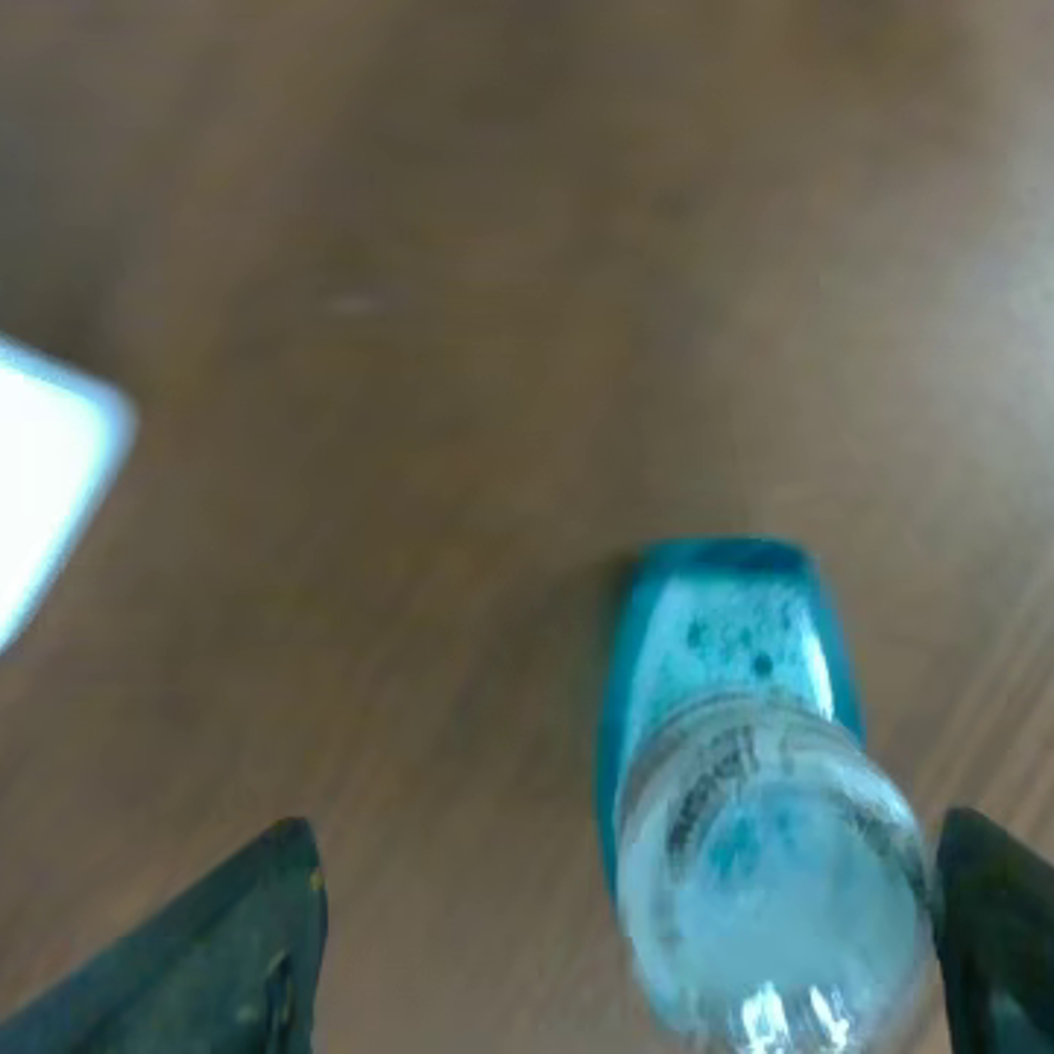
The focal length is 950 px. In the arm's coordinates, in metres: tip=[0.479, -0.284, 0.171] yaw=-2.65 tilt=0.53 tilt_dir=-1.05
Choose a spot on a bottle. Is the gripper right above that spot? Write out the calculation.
Bottle: pixel (759, 830)
Spot straight below the gripper: (625, 865)
Error right in the picture ≈ 0.013 m
Error up in the picture ≈ 0.003 m
Picture right, in the arm's axes = (cos(yaw), sin(yaw)) = (cos(-2.65), sin(-2.65)) = (-0.882, -0.472)
Picture up, in the arm's axes = (-sin(yaw), cos(yaw)) = (0.472, -0.882)
Move = error right × picture right + error up × picture up = 0.013 × (-0.882, -0.472) + 0.003 × (0.472, -0.882) = (-0.010, -0.009) m
Target = tip + move = (0.479, -0.284) + (-0.010, -0.009) = (0.469, -0.293) m
Length of the move = √((-0.010)² + (-0.009)²) = 0.013 m
Lined up (within 0.02 m)? 0.013 < 0.02, so yes
